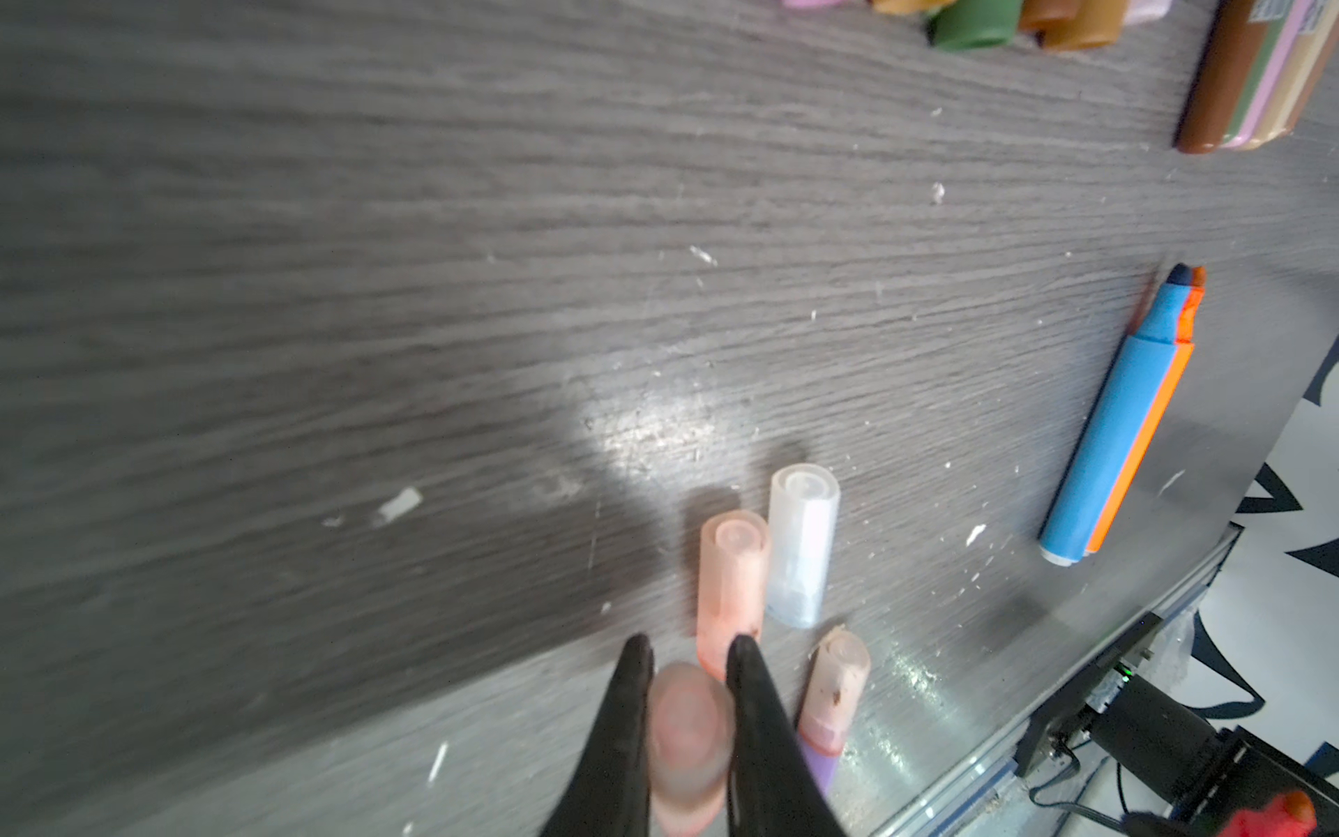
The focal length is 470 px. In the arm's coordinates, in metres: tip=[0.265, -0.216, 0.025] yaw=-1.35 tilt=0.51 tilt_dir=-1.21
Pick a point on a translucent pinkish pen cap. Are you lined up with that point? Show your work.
Translucent pinkish pen cap: at (688, 730)
Spot straight below the gripper: (647, 611)
Offset right in the image: about -0.007 m, ignoring height (the point only appears right of the landing spot because of the viewpoint)
Offset up in the image: about 0.007 m, ignoring height (the point only appears below the landing spot because of the viewpoint)
Image right, in the arm's axes = (cos(yaw), sin(yaw)) = (cos(-1.35), sin(-1.35)) = (0.219, -0.976)
Image up, in the arm's axes = (-sin(yaw), cos(yaw)) = (0.976, 0.219)
Move = offset right * image right + offset up * image up = -0.007 * (0.219, -0.976) + 0.007 * (0.976, 0.219) = (0.005, 0.008) m
New position = tip + move = (0.265, -0.216) + (0.005, 0.008) = (0.270, -0.208) m
Length of the move = sqrt(0.005^2 + 0.008^2) = 0.009 m
Lined up (within 0.02 m)? 0.009 < 0.02, so yes
